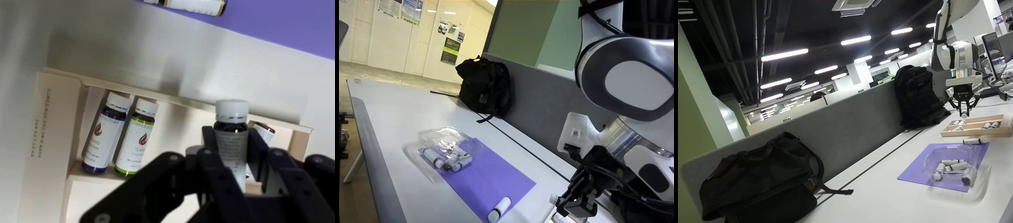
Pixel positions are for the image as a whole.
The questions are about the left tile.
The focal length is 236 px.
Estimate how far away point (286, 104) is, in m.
0.285
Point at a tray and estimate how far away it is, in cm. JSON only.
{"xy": [48, 128], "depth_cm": 20.3}
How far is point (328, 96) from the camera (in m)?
0.296
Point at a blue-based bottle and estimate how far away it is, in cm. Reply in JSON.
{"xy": [104, 138], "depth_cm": 22.0}
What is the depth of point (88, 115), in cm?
23.5
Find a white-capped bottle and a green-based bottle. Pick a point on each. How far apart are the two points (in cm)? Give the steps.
White-capped bottle: at (232, 144), depth ≈ 15.3 cm
Green-based bottle: at (136, 141), depth ≈ 22.6 cm
Offset in the image plane ≈ 7.8 cm
Depth offset = 22.6 − 15.3 = 7.3 cm
Total distance = √(offset in the image plane² + depth offset²) = √(7.8² + 7.3²) = 10.7 cm
